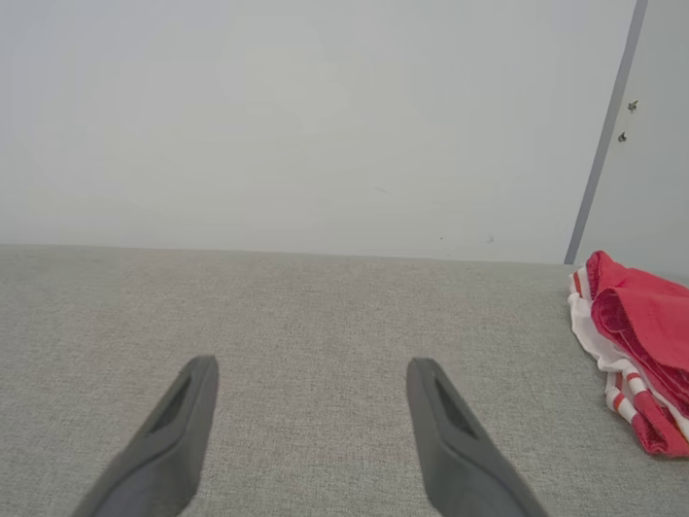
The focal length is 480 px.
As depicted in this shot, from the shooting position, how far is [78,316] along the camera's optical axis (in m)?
0.333

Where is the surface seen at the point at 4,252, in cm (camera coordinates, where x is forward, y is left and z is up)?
(46.6, 34.7, 0.8)

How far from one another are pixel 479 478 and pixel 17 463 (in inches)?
9.56

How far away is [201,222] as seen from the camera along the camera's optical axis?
0.656 m

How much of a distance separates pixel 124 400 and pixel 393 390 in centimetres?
15.4

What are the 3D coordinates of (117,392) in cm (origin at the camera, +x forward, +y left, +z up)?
(26.2, 13.2, -7.7)

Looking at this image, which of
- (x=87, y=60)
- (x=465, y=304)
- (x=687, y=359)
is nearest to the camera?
(x=687, y=359)

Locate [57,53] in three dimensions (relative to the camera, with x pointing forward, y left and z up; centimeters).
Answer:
(57.7, 34.2, 24.4)

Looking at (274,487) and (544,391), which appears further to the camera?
(544,391)

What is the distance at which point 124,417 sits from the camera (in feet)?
0.803

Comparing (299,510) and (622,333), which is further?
(622,333)

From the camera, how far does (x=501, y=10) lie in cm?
54.5

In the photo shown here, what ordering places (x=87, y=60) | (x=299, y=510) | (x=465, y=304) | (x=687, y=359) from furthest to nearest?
(x=87, y=60) → (x=465, y=304) → (x=687, y=359) → (x=299, y=510)

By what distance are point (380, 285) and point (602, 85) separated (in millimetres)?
372

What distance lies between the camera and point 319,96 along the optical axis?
587 millimetres

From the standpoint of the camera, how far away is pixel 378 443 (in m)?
0.237

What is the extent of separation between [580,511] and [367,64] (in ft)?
1.626

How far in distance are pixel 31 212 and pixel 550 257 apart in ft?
2.357

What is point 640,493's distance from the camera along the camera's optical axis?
0.220 meters

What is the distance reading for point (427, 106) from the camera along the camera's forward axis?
1.922ft

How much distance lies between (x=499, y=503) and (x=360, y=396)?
0.201 m

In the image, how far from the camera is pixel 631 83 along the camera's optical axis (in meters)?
0.598

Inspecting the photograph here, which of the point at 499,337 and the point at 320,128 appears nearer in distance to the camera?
the point at 499,337
